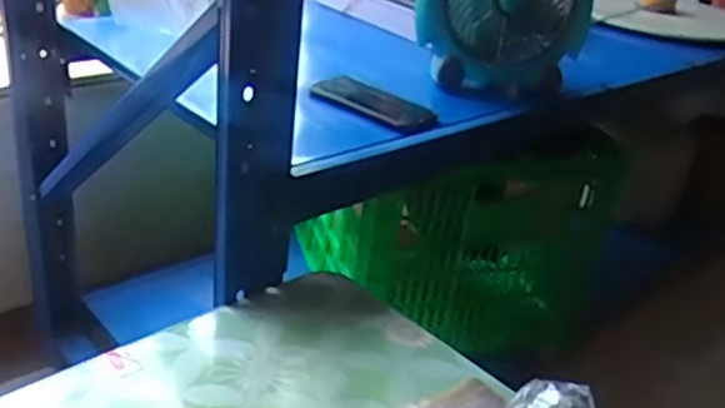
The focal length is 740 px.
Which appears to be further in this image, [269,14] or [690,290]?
[690,290]

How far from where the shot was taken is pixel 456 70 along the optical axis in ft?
3.416

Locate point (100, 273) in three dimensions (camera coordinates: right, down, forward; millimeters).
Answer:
(-454, 120, 1285)

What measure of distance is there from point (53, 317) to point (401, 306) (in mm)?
612

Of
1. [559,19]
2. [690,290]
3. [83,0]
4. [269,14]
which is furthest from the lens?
[690,290]

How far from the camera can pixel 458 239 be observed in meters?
1.173

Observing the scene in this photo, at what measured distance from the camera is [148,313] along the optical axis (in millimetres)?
1310

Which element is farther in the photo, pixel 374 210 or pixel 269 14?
pixel 374 210

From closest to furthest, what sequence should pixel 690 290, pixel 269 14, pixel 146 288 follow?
pixel 269 14 < pixel 146 288 < pixel 690 290

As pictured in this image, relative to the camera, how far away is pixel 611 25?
1.378 m

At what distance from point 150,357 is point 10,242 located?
674 millimetres

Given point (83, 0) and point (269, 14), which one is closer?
point (269, 14)

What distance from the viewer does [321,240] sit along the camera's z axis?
1405mm

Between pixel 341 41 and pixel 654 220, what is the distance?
87.4 cm

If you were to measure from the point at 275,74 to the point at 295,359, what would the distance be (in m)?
0.266

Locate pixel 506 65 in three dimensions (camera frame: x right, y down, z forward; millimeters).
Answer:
(202, -193, 1036)

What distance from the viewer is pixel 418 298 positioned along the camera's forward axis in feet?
3.871

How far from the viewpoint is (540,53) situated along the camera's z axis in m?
1.039

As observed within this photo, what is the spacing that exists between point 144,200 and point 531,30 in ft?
2.201

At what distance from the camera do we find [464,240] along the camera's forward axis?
1190mm

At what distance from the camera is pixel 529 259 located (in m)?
1.368

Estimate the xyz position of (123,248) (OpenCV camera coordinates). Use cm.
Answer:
(-41.1, 7.6, 127.3)

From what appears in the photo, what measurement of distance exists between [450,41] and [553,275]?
58.7 centimetres
